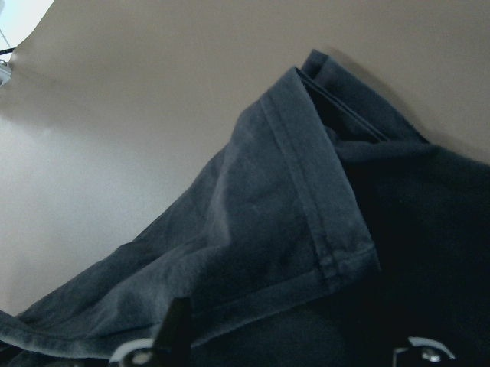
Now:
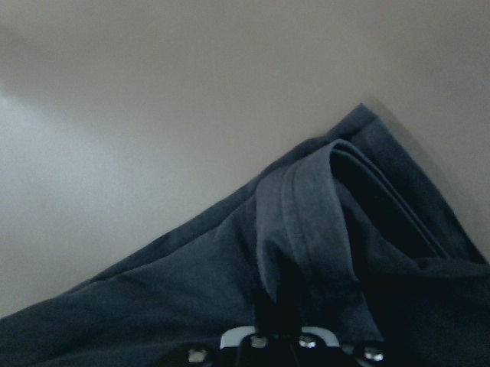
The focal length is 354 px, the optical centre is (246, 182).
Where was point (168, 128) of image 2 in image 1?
[163, 126]
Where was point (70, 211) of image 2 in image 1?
[95, 211]
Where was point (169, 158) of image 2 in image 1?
[167, 149]
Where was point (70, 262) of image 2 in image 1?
[99, 251]
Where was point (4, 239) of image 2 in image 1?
[46, 247]
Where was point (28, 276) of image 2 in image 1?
[68, 271]
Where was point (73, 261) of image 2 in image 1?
[100, 250]
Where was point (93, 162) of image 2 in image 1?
[109, 168]
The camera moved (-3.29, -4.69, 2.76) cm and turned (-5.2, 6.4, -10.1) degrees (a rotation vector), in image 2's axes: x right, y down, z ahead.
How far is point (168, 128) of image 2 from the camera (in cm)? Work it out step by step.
Same point in image 1: (163, 126)
Lens distortion: small
With the camera's turn undone = (163, 126) rotated by (5.2, -6.4, 10.1) degrees = (133, 72)
Disparity in y = 72 − 128 = -56 px
Pixels from centre = 72 − 182 = -110 px
Depth = (focal length × move down − pixels from centre × move ahead) ÷ disparity = (354 × (-4.69) − (-110) × 2.76) ÷ (-56) = (-1660.26 − (-303.6)) ÷ (-56) = -1356.66 ÷ (-56) = 24.2 cm
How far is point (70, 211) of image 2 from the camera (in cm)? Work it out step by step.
Same point in image 1: (95, 211)
Lens distortion: small
With the camera's turn undone = (95, 211) rotated by (5.2, -6.4, 10.1) degrees = (46, 148)
Disparity in y = 148 − 211 = -63 px
Pixels from centre = 148 − 182 = -34 px
Depth = (focal length × move down − pixels from centre × move ahead) ÷ disparity = (354 × (-4.69) − (-34) × 2.76) ÷ (-63) = (-1660.26 − (-93.84)) ÷ (-63) = -1566.42 ÷ (-63) = 24.9 cm
